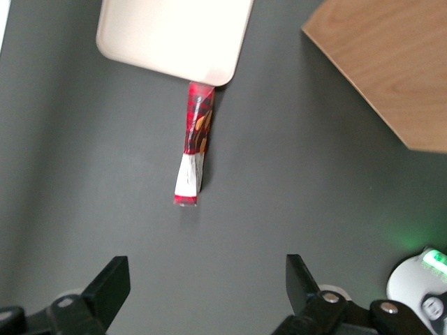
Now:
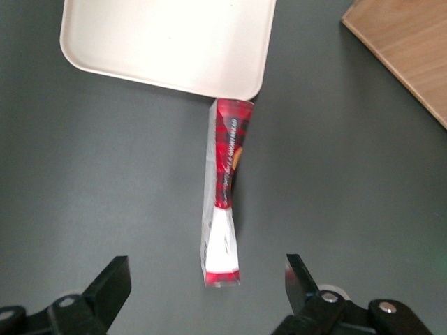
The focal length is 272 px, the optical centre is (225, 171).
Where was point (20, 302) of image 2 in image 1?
[62, 207]
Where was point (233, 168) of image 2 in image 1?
[196, 129]
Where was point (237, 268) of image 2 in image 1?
[194, 195]
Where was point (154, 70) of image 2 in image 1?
[157, 60]
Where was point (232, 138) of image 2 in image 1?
[197, 109]
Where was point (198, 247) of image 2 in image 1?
hidden
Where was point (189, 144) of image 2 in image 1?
[179, 114]
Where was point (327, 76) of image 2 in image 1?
[287, 71]
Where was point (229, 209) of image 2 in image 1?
[192, 155]
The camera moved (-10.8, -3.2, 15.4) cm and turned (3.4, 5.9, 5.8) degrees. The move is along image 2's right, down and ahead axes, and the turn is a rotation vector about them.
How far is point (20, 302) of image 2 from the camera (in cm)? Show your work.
Same point in image 1: (62, 207)
Lens distortion: small
Without the rotation = (62, 207) rotated by (-3.4, -5.9, -5.8) degrees = (25, 246)
Parallax in y = 246 − 302 = -56 px
Pixels from centre = 246 − 171 = 75 px
Depth = (focal length × move down − pixels from centre × move ahead) ÷ parallax = (272 × (-3.2) − 75 × 15.4) ÷ (-56) = (-870.4 − 1155) ÷ (-56) = -2025.4 ÷ (-56) = 36.2 cm
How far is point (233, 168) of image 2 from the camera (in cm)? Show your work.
Same point in image 1: (196, 129)
Lens distortion: small
Without the rotation = (196, 129) rotated by (-3.4, -5.9, -5.8) degrees = (164, 149)
Parallax in x = 164 − 233 = -69 px
Pixels from centre = 164 − 225 = -61 px
Depth = (focal length × move right − pixels from centre × move ahead) ÷ parallax = (272 × (-10.8) − (-61) × 15.4) ÷ (-69) = (-2937.6 − (-939.4)) ÷ (-69) = -1998.2 ÷ (-69) = 29.0 cm
